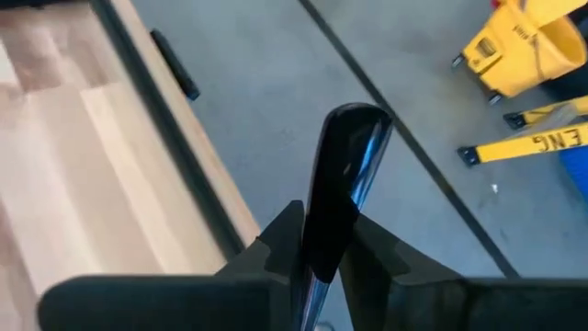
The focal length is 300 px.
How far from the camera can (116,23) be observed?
35.1 cm

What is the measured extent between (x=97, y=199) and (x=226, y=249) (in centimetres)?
13.1

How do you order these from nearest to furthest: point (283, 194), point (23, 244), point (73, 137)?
1. point (23, 244)
2. point (73, 137)
3. point (283, 194)

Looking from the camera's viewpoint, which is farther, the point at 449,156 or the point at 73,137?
the point at 449,156

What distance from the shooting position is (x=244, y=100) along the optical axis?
1246 mm

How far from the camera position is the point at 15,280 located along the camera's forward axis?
238mm

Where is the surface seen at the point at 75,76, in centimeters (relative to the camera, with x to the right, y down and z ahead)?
(-23.8, -9.5, 32.5)

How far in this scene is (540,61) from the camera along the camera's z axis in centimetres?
145.0

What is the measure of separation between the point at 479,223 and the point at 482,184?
8.83 inches

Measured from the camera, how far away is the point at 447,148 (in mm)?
1503

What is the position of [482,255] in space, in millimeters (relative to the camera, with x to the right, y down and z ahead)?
(839, 404, 1307)

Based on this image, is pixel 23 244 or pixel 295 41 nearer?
pixel 23 244

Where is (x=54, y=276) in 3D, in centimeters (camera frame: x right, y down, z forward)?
(-19.8, 9.4, 24.7)

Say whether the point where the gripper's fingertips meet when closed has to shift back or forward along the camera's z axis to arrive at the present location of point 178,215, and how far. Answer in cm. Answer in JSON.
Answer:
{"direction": "forward", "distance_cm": 18.8}

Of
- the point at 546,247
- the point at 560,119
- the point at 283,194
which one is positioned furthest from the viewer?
the point at 546,247

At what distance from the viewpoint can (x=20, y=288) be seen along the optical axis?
23.8 centimetres

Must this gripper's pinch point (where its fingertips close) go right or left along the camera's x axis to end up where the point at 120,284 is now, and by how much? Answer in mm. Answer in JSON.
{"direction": "left", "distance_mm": 30}

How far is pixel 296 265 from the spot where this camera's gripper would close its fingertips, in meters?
0.04

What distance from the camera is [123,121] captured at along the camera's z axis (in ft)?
1.05

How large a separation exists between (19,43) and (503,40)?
1903 millimetres

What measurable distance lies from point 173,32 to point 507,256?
5.857 ft

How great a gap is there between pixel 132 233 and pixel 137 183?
50 mm

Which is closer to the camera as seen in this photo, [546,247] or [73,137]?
[73,137]

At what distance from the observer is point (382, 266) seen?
0.211ft

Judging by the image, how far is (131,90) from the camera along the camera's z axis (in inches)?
13.29

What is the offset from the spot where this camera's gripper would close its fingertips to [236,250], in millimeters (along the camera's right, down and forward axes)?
(-65, 65, 178)

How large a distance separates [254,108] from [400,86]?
0.82 meters
